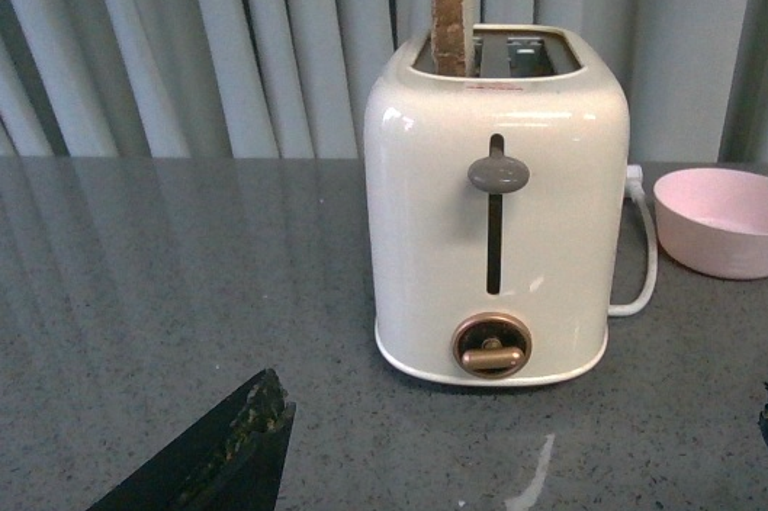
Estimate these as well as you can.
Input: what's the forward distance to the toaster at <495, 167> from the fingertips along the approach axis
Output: Estimated 0.133 m.
